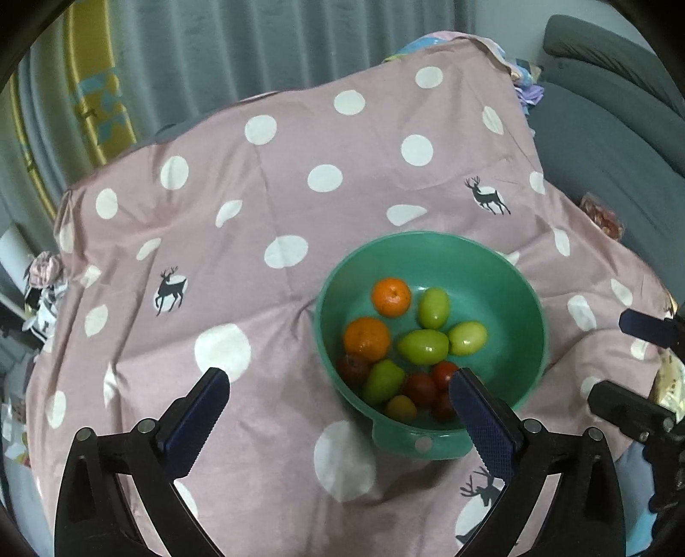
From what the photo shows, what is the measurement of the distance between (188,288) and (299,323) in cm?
21.1

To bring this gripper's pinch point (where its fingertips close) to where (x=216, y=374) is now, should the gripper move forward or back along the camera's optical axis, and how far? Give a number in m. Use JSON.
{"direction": "back", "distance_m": 0.036}

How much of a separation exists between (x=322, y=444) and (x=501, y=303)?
22.6cm

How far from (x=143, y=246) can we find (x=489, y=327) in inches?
25.00

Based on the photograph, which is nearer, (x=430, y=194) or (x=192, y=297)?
(x=192, y=297)

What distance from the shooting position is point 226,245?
40.6 centimetres

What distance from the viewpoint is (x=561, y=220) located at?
1.371 feet

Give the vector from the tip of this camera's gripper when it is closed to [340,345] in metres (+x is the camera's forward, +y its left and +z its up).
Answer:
(0.115, 0.000, -0.015)

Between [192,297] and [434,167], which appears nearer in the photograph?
[192,297]

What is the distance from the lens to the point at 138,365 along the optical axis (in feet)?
0.805

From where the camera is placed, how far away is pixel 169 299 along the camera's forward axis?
34.4 centimetres

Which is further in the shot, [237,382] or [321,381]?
[237,382]

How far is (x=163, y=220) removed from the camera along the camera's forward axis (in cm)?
46.2

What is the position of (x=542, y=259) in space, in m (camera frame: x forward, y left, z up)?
(0.336, -0.329, 0.054)

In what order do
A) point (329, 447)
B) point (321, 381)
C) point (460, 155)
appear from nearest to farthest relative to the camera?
point (329, 447), point (321, 381), point (460, 155)

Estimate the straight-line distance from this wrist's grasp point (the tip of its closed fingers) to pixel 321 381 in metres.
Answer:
0.104

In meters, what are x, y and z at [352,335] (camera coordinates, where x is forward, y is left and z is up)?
(0.241, -0.011, -0.040)

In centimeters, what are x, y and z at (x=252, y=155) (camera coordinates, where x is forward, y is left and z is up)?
(46.4, 17.9, 27.9)

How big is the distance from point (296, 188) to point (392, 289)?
1.034 feet

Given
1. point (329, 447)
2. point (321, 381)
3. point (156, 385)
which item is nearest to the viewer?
point (329, 447)

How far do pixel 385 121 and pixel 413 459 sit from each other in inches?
22.70

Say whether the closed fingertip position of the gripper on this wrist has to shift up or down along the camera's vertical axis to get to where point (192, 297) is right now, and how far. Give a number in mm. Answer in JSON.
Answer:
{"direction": "up", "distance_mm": 28}

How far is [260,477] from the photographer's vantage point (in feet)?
0.627

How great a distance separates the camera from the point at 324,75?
731mm

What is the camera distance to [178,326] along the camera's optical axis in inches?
12.05

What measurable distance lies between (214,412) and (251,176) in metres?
0.496

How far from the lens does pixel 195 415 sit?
0.240ft
